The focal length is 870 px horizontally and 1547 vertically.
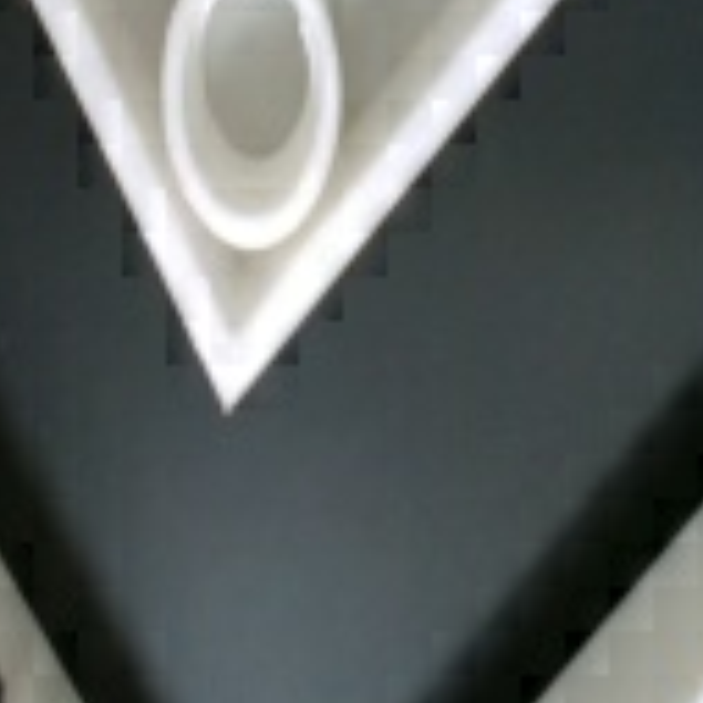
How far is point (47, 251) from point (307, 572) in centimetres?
7.2

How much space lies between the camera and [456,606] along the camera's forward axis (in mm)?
212

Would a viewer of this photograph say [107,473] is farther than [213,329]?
Yes

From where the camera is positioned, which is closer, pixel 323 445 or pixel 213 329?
pixel 213 329

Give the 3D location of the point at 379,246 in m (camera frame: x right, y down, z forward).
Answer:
(0.006, -0.013, 0.193)

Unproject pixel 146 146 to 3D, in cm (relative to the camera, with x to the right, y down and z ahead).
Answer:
(-3.8, -2.1, 16.0)

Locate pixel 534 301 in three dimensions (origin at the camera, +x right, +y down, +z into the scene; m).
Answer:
(0.041, -0.006, 0.199)

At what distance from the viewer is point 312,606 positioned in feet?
0.69

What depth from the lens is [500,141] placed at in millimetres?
191

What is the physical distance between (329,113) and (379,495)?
0.06 meters

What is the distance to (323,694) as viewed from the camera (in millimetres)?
214

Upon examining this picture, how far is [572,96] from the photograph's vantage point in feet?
0.62

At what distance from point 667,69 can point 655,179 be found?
0.01 metres

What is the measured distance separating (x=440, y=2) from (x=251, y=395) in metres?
0.06

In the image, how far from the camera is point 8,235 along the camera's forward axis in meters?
0.19

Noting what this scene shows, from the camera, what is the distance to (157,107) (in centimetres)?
17.6

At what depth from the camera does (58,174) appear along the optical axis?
184 mm

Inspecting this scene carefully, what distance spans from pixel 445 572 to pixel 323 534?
0.03 m

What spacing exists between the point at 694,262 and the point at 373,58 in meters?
0.08

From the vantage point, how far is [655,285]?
0.20m

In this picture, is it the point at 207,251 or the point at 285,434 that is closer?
the point at 207,251
